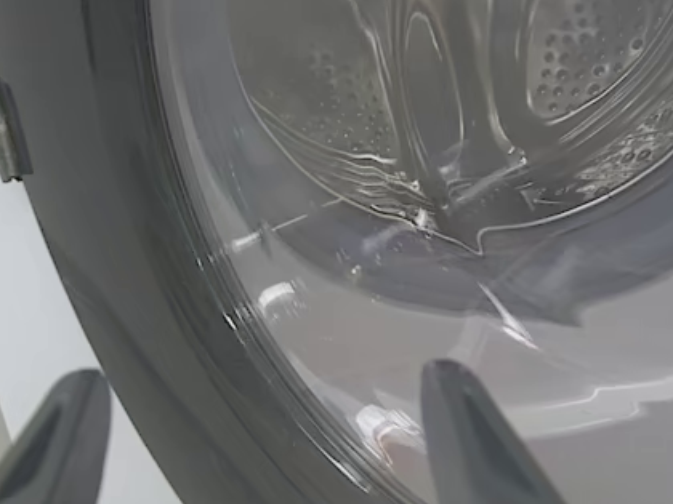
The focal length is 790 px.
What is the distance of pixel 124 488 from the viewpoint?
0.501 meters

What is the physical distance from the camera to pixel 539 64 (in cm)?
41.3

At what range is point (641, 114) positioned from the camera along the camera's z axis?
42.0cm

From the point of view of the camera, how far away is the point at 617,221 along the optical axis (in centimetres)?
43.7
